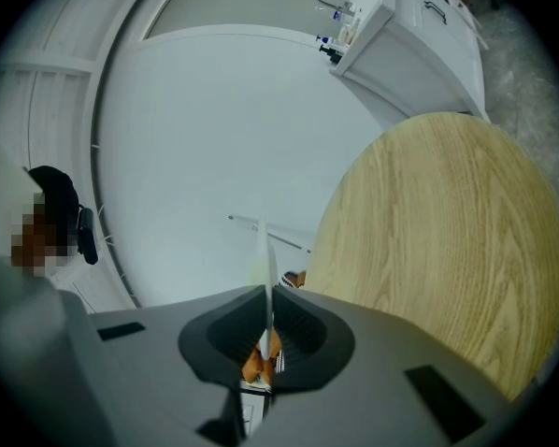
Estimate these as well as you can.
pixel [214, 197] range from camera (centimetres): 84.9
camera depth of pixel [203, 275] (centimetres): 115.5
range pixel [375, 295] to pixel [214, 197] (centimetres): 91.7
